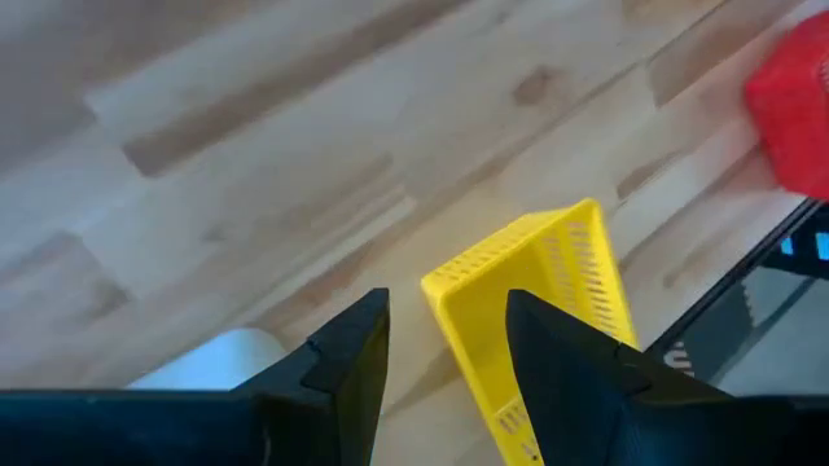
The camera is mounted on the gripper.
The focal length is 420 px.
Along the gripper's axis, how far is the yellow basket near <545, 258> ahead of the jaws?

17.9 cm

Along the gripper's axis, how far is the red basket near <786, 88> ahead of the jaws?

25.1 cm

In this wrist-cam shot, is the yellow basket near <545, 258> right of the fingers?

yes

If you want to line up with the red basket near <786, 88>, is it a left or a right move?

right

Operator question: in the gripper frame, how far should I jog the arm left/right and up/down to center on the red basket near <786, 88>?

right: 27.9 cm and up: 5.3 cm

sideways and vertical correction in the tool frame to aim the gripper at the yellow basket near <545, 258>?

right: 8.0 cm and down: 6.1 cm

